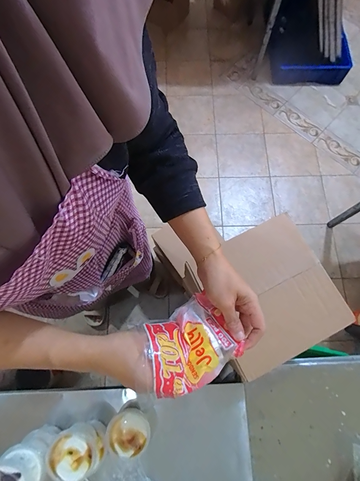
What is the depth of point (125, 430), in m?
0.44
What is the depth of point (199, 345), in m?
0.32
